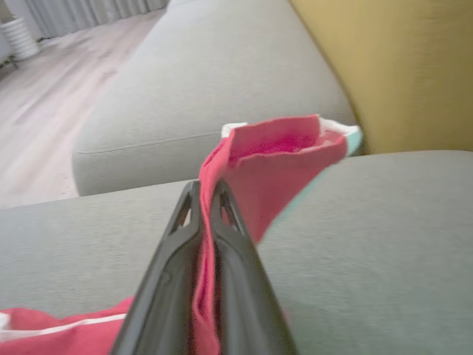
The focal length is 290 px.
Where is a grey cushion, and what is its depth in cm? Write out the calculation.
Location: (225, 65)
Edge pixels: (84, 126), (316, 47)
Apparent size = √((316 − 84)² + (126 − 47)²) = 245 px
Real size ≈ 54.2 cm
Distance from the camera = focal length × real size / apparent size = 290 × 54.2 / 245 = 64.2 cm
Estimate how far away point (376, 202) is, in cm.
28.2
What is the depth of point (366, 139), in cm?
49.8
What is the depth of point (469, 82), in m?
0.343
